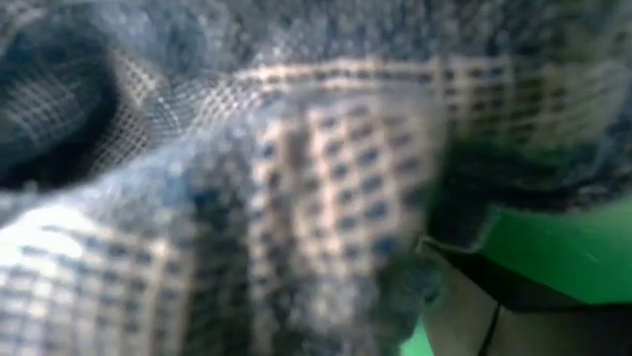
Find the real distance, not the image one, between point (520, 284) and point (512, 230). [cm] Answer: 4.1
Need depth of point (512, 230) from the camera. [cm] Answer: 9.9
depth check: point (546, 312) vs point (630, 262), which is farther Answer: point (630, 262)
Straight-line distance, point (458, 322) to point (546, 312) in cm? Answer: 2.6
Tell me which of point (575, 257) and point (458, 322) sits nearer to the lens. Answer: point (458, 322)
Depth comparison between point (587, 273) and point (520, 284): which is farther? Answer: point (587, 273)
